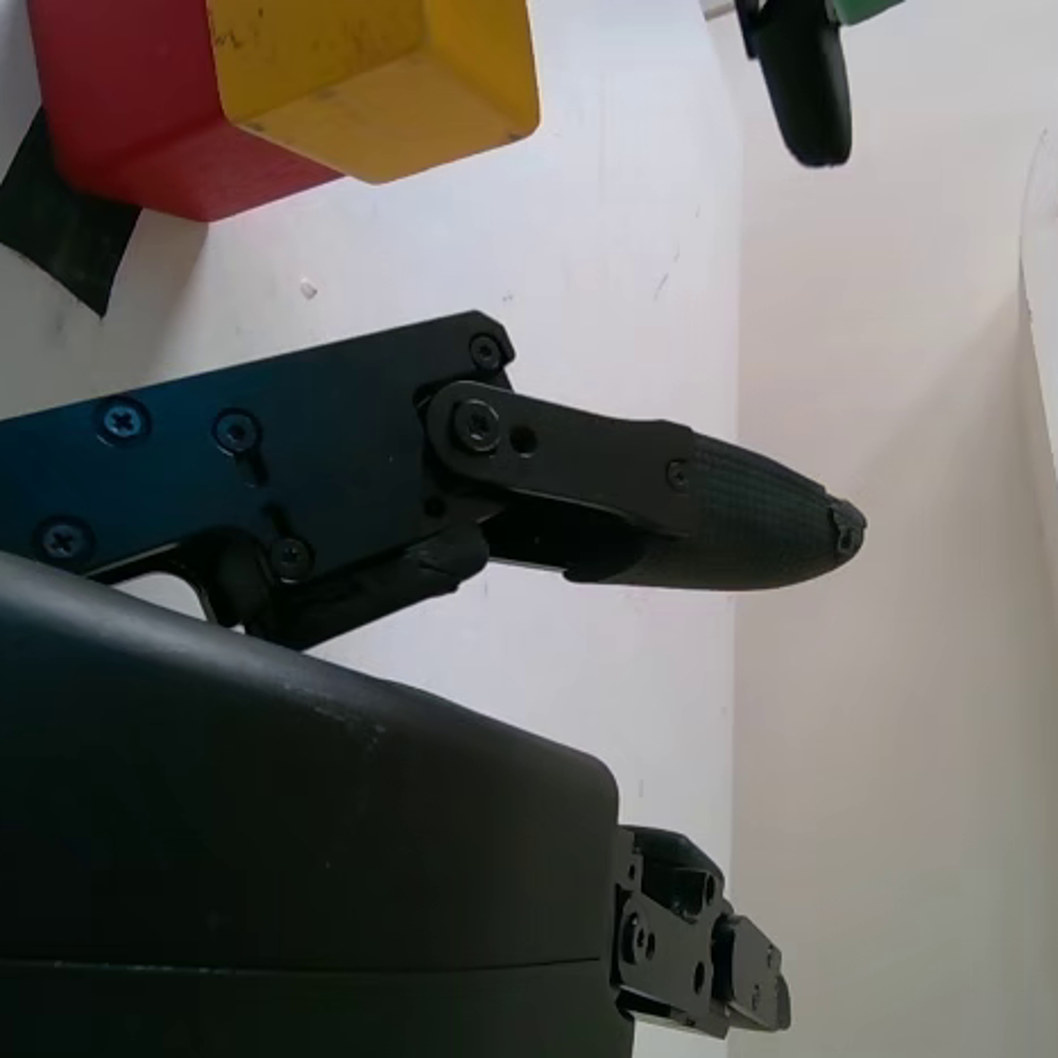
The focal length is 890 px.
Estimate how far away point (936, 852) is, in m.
0.641
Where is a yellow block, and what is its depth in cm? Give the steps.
Position in the image: (377, 89)
Endpoints: (220, 91), (535, 91)
Size in pixels = 535 − 220 = 315 px
Actual size ≈ 6.4 cm
Depth = focal length × actual size / size in pixels = 890 × 6.4 / 315 = 18.1 cm
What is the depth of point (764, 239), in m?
0.859
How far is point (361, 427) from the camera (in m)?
0.090
